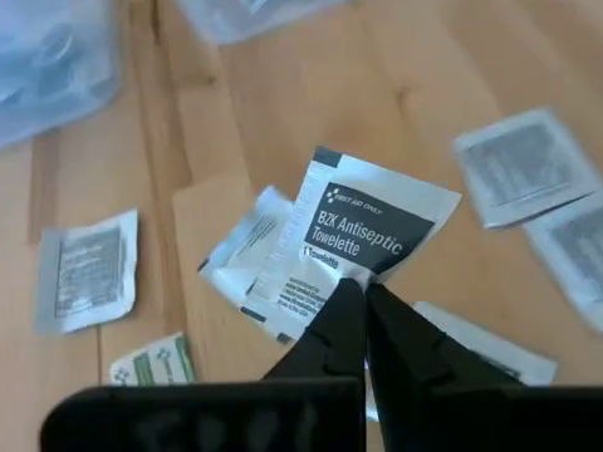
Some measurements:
Q1. If you're looking at the square white packet at (526, 168) in the image and want to look at the green strip at (181, 344) next, which way do you shift your gaze, left or right?
A1. left

Q2. Relative to the square white packet at (526, 168), is the camera's pointing error a leftward one?
A2. yes

